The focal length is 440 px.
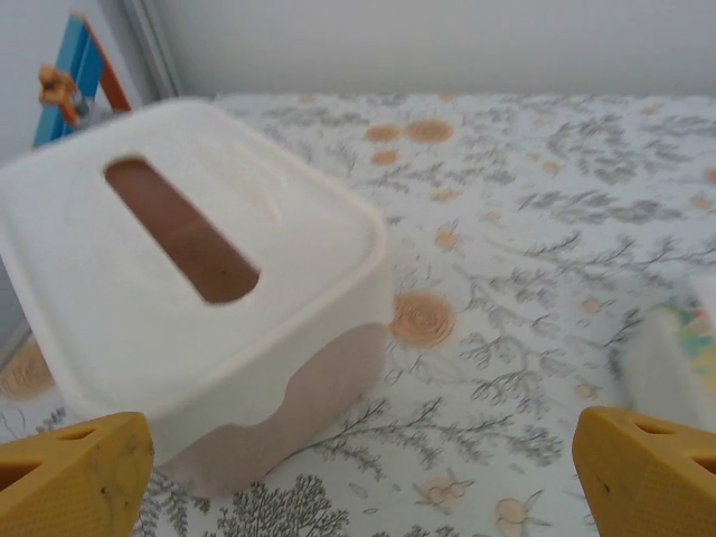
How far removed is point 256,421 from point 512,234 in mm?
209

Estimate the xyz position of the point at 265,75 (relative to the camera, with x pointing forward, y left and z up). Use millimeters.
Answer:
(491, 98, 216)

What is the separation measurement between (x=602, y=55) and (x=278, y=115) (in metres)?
0.318

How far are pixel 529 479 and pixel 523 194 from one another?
0.659 ft

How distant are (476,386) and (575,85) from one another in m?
0.370

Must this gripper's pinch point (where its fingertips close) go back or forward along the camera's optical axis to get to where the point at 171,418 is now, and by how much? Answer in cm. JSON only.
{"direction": "forward", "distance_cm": 3.6}

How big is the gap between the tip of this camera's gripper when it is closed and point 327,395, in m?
0.097

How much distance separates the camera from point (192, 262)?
6.89 inches

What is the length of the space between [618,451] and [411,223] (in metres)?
0.235

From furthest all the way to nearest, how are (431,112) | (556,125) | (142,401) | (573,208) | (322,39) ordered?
(322,39) → (431,112) → (556,125) → (573,208) → (142,401)

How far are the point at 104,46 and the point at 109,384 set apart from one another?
1.329ft

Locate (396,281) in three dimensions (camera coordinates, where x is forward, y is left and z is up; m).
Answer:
(0.270, -0.027, -0.008)

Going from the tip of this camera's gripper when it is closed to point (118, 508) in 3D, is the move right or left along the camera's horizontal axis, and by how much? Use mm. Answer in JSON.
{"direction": "left", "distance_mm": 47}

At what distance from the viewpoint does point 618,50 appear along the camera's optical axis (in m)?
0.414

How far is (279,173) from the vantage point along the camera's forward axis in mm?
203

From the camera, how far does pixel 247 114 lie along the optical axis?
43.4cm

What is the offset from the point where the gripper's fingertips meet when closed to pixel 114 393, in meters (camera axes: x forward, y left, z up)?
(0.037, 0.073, -0.002)

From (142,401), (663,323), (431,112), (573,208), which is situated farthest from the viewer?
(431,112)

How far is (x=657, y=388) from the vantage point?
0.593 feet

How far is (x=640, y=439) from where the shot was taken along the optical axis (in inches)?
2.94

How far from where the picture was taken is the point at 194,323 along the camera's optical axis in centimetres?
14.9

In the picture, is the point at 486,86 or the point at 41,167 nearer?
the point at 41,167

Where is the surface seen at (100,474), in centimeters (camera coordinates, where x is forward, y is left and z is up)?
(7.8, 4.5, -3.7)

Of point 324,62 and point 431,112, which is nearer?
point 431,112

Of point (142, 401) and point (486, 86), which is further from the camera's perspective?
point (486, 86)

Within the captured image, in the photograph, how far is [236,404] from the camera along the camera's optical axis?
14.4cm

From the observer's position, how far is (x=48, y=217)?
19.6 cm
